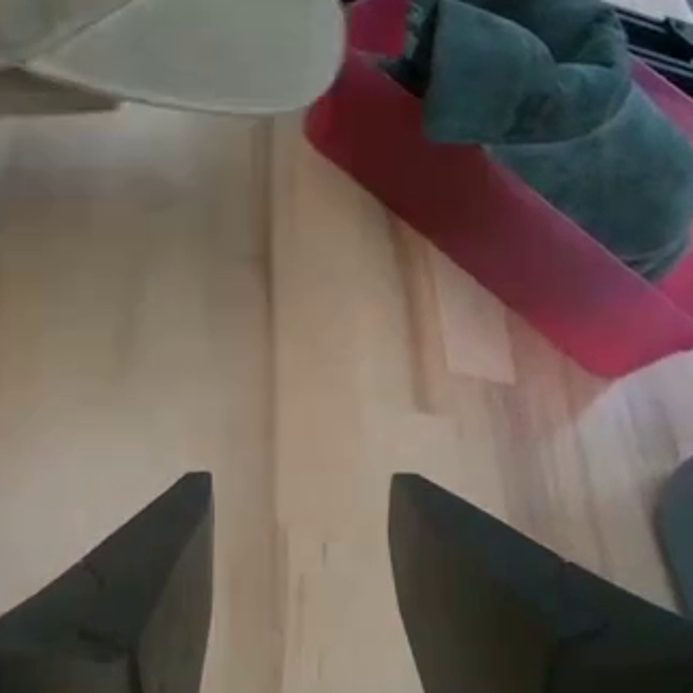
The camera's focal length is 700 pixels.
> Fingertips to the cap near (x=80, y=48), what's the distance?
17.5 centimetres
